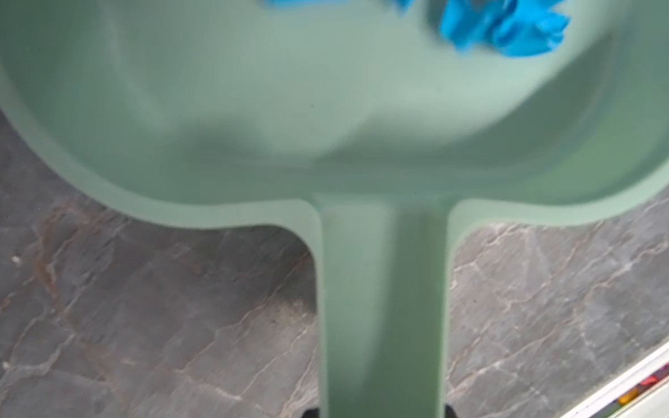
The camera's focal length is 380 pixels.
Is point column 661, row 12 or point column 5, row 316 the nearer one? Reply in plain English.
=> Of point column 661, row 12 and point column 5, row 316, the lower depth value goes to point column 661, row 12.
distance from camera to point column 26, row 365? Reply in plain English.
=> Point column 26, row 365 lies at roughly 0.122 meters from the camera.
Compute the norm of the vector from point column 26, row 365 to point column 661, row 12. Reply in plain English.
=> The distance separating point column 26, row 365 and point column 661, row 12 is roughly 0.193 meters.
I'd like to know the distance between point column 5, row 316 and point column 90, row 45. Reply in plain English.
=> Going straight from point column 5, row 316 to point column 90, row 45 covers 0.078 meters.
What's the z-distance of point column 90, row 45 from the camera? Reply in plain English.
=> The range from the camera to point column 90, row 45 is 0.089 meters.
